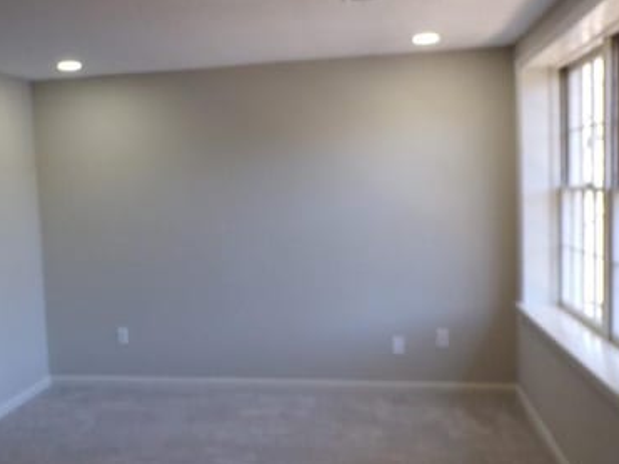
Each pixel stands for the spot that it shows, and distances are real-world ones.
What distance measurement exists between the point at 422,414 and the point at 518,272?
3.66 ft

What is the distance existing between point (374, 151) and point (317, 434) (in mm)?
1910

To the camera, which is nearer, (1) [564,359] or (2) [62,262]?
(1) [564,359]

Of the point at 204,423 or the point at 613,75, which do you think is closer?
the point at 613,75

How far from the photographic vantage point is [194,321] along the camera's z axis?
505 cm

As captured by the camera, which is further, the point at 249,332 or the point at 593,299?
the point at 249,332

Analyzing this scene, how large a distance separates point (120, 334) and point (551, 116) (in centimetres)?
330

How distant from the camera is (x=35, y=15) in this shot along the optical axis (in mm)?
3108

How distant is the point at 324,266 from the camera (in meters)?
4.91

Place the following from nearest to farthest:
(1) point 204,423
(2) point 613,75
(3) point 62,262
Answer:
(2) point 613,75, (1) point 204,423, (3) point 62,262

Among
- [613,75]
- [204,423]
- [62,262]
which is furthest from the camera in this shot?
[62,262]

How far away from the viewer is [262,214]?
4919mm

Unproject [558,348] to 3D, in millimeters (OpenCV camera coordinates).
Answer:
(1198, 564, 3538)

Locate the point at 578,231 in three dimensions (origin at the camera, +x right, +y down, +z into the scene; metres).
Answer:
(1.48, 0.00, 4.07)

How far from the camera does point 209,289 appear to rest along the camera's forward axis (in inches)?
197

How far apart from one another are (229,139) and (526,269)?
2136 millimetres

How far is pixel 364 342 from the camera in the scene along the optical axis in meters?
4.94

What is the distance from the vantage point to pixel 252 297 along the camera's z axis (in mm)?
4984

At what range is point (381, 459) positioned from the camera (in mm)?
3740

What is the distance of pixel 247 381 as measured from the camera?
5.03 m

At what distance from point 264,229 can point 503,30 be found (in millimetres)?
1984

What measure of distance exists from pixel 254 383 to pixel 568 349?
7.79 ft

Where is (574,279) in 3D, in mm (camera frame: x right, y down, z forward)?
(1500, 272, 4163)
